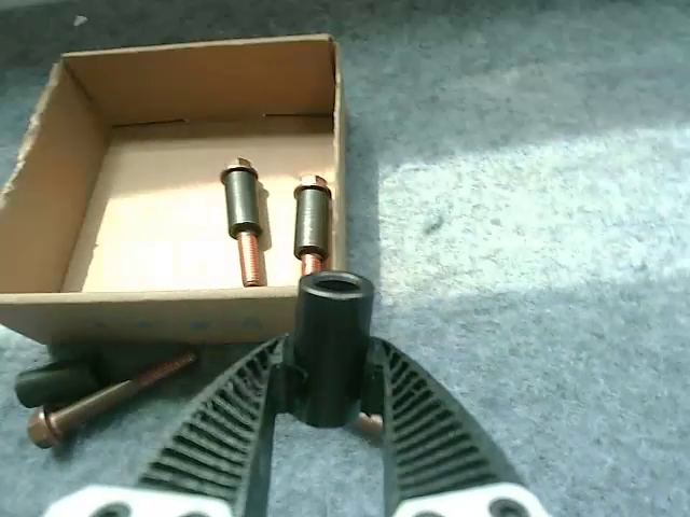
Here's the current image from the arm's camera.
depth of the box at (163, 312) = 20 centimetres
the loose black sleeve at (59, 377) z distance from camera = 22 centimetres
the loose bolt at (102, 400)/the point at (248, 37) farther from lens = The point at (248, 37)
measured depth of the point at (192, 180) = 29 centimetres
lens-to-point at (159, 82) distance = 28 centimetres
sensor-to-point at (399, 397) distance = 10 centimetres
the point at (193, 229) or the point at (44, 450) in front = The point at (44, 450)
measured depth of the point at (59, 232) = 26 centimetres
